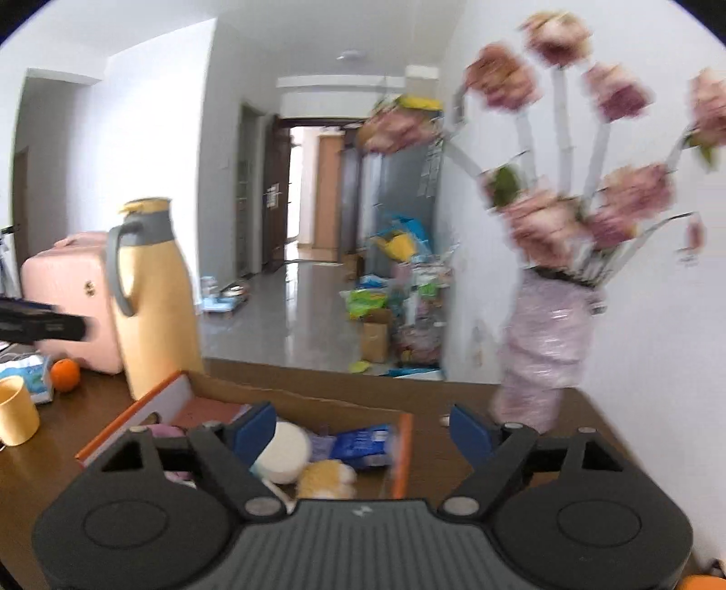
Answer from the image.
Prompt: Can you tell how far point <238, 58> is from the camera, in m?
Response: Approx. 2.413 metres.

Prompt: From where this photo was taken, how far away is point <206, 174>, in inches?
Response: Approx. 98.4 inches.

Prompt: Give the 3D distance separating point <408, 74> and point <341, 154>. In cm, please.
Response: Approx. 169.9 centimetres.

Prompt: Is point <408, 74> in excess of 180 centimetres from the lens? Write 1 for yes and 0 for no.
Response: 1

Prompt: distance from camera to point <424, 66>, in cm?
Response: Approx. 278.7 centimetres.

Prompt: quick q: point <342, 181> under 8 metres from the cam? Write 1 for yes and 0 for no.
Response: 1

